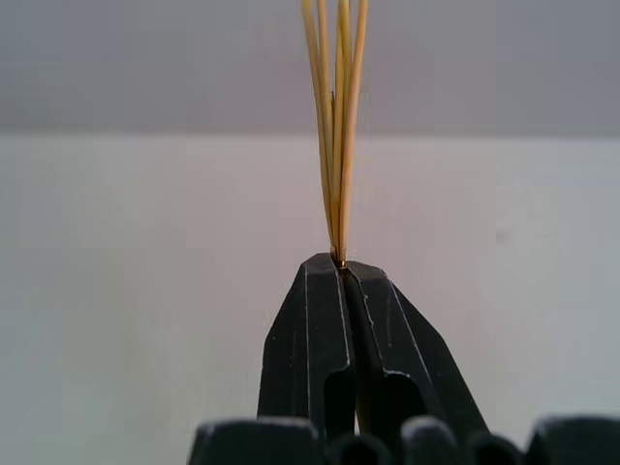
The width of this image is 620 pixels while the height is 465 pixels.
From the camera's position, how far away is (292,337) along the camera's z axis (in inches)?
2.54

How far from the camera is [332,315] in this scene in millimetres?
68

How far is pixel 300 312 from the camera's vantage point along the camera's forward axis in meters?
0.069

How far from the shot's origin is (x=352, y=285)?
0.078 metres

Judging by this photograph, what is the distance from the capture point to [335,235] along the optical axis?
8.7cm

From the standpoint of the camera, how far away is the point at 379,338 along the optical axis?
2.53 inches

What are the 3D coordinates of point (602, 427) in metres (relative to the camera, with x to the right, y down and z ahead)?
(0.037, 0.024, 0.047)

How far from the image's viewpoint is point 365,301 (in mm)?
71

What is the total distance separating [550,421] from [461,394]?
0.014 metres

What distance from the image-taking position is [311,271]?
8.0cm

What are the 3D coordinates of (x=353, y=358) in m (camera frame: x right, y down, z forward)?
(0.007, 0.020, 0.060)

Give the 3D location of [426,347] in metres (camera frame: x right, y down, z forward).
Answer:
(0.020, 0.019, 0.064)

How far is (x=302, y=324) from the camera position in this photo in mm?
66
